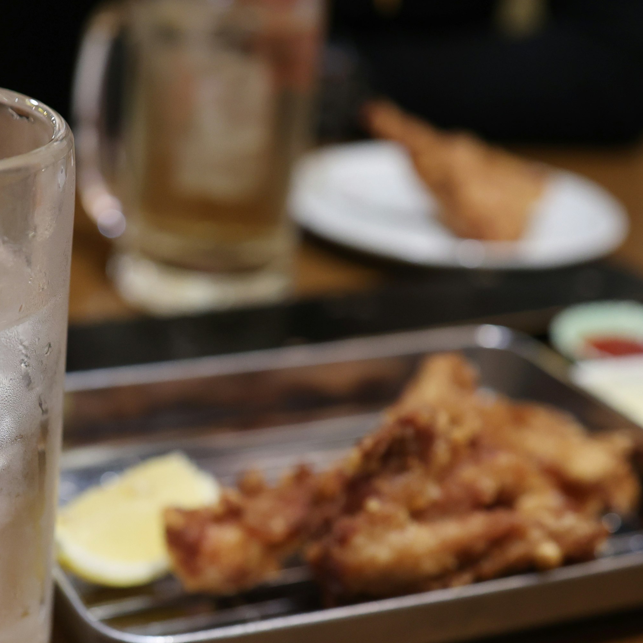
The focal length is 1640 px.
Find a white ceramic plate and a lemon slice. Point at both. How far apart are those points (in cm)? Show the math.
White ceramic plate: pixel (411, 227), depth ≈ 72.8 cm
Lemon slice: pixel (130, 521), depth ≈ 43.9 cm
Offset across the image ≈ 16.6 cm
Depth offset = 72.8 − 43.9 = 28.9 cm
Distance = √(offset across the image² + depth offset²) = √(16.6² + 28.9²) = 33.3 cm
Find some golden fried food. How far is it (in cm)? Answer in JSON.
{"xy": [420, 499], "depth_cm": 41.9}
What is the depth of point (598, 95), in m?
0.997
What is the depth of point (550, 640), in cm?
42.8
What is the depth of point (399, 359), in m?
0.532
